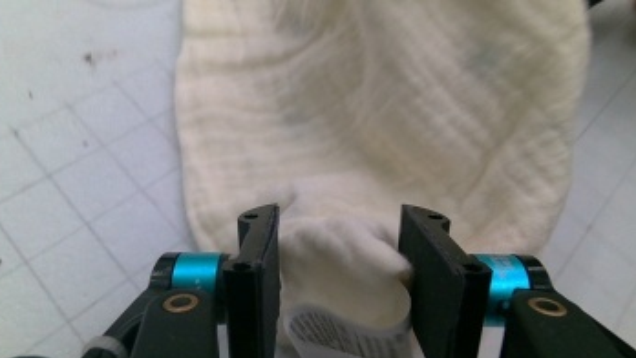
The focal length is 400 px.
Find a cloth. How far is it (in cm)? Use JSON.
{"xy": [364, 106], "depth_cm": 13.7}
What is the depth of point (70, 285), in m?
0.12
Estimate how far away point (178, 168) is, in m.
0.14
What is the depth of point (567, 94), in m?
0.10
